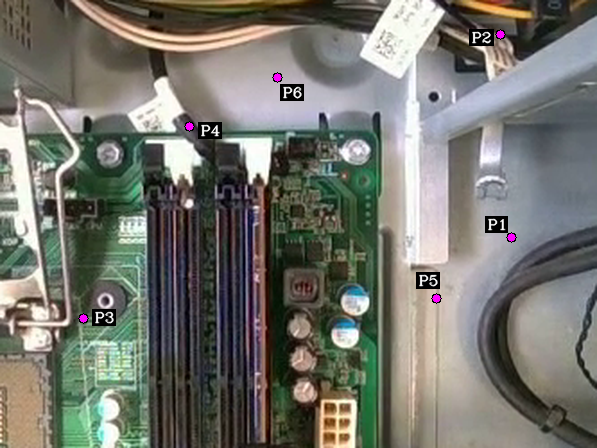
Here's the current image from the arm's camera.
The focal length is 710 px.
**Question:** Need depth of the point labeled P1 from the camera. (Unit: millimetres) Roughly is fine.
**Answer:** 229 mm.

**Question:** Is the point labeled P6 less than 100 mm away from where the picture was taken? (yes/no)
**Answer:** No.

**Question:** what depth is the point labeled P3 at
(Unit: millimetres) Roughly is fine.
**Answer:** 206 mm.

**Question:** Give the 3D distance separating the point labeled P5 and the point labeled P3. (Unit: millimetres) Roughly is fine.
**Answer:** 109 mm.

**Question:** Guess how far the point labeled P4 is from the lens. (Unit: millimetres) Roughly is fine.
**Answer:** 202 mm.

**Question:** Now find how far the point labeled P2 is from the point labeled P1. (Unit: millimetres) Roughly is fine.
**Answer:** 65 mm.

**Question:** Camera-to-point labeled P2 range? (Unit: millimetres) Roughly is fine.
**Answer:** 197 mm.

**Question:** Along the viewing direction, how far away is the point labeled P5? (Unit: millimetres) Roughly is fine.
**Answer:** 227 mm.

